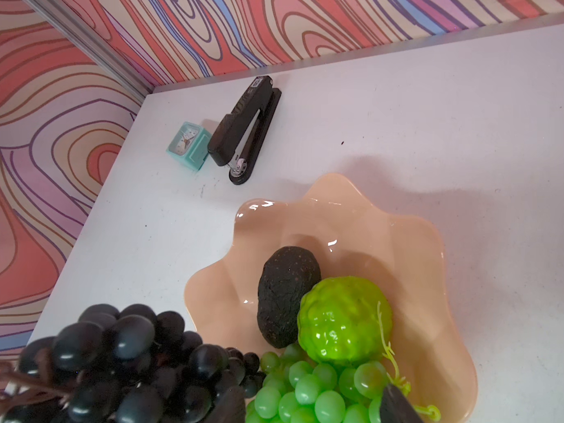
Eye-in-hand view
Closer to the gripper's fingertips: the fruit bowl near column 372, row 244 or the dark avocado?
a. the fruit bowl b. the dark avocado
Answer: b. the dark avocado
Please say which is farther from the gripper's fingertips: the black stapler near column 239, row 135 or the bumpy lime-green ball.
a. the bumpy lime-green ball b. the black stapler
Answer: b. the black stapler
